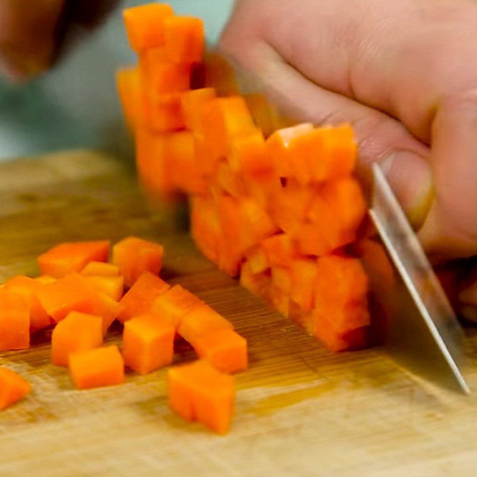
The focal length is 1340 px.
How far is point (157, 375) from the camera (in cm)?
25.4
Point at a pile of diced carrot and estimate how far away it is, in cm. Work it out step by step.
Pixel: (248, 180)
Opposite edges: (124, 15), (367, 342)
Size in the image = √((367 - 124)² + (342 - 15)²) = 407 px
Real size ≈ 8.3 cm
Depth = focal length × real size / size in the image = 1340 × 8.3 / 407 = 27.3 cm
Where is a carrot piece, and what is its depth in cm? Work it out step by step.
Pixel: (77, 300)
Opposite edges: (38, 290), (120, 310)
Size in the image = √((120 - 38)² + (310 - 290)²) = 84 px
Real size ≈ 1.7 cm
Depth = focal length × real size / size in the image = 1340 × 1.7 / 84 = 27.1 cm
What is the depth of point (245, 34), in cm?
31.5
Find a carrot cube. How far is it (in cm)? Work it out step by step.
Pixel: (202, 395)
Opposite edges: (171, 368), (231, 420)
Size in the image = √((231 - 171)² + (420 - 368)²) = 79 px
Real size ≈ 1.4 cm
Depth = focal length × real size / size in the image = 1340 × 1.4 / 79 = 23.7 cm
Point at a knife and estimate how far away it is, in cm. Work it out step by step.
Pixel: (405, 259)
Opposite edges: (214, 51), (469, 392)
Size in the image = √((469 - 214)² + (392 - 51)²) = 426 px
Real size ≈ 8.1 cm
Depth = focal length × real size / size in the image = 1340 × 8.1 / 426 = 25.5 cm
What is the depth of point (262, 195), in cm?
27.0
